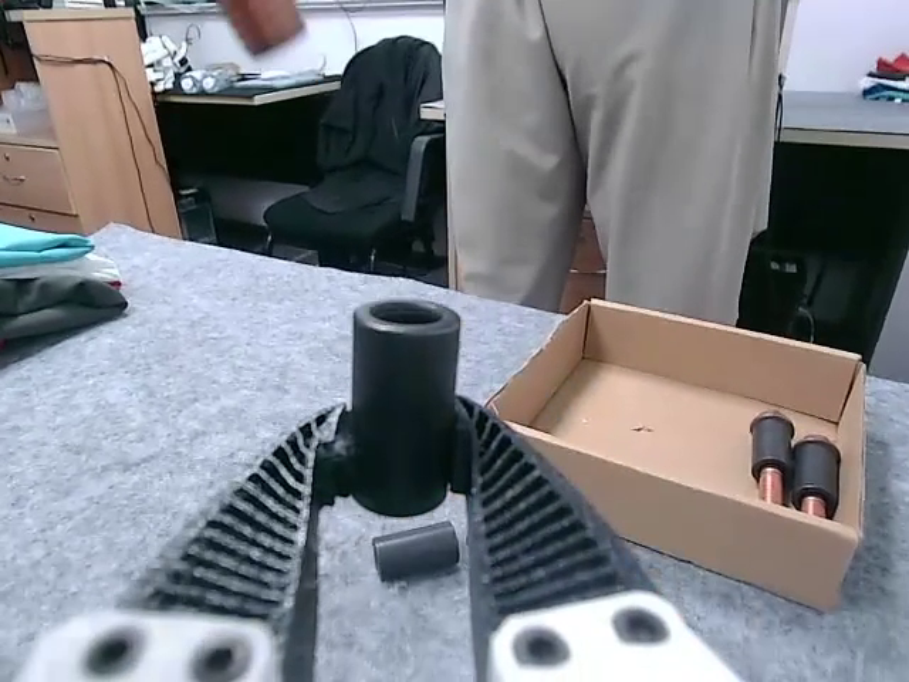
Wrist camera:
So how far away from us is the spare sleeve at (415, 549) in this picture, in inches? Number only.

10.2

